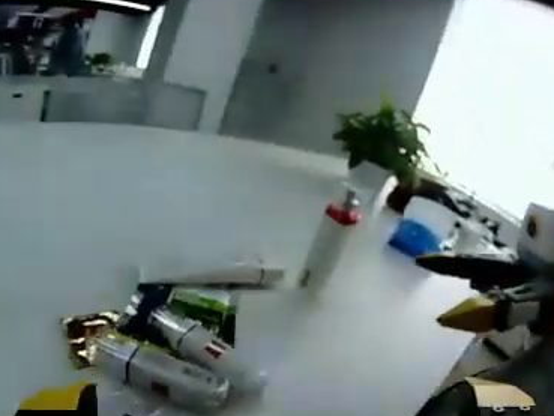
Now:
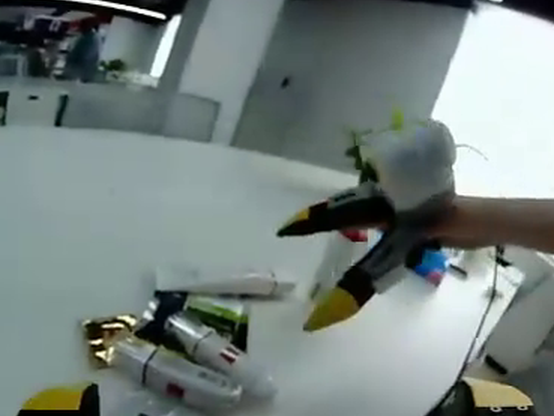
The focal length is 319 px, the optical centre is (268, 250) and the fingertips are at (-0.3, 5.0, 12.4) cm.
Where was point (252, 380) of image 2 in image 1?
[240, 375]
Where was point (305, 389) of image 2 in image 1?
[296, 381]
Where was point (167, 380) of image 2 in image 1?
[150, 378]
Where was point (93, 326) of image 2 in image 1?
[75, 324]
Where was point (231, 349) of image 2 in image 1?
[217, 342]
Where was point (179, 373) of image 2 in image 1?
[162, 370]
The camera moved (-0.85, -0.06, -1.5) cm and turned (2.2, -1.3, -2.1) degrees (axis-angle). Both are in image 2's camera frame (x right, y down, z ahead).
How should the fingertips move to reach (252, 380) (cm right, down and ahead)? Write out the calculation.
In image 1: (240, 375)
Lens distortion: too large to triangulate
Depth: about 26.6 cm
Right of the camera: about -1.4 cm
Down from the camera: about 11.5 cm
Offset = (right, down, depth) - fingertips = (-1.4, 11.5, 26.6) - (-0.3, 5.0, 12.4) = (-1.1, 6.5, 14.2) cm
Is that point where the fingertips would close? no
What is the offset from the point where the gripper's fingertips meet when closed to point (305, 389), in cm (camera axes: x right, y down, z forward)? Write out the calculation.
In image 1: (296, 381)
Lens distortion: small
With the camera's turn undone = (296, 381) rotated by (-2.2, 1.3, 2.1) degrees = (299, 397)
Shift in y = 397 - 389 = 8 px, too small to triangulate
Depth: about 30.7 cm
Right of the camera: about 3.9 cm
Down from the camera: about 14.4 cm
Offset = (right, down, depth) - fingertips = (3.9, 14.4, 30.7) - (-0.3, 5.0, 12.4) = (4.2, 9.4, 18.3) cm
Is that point where the fingertips would close? no
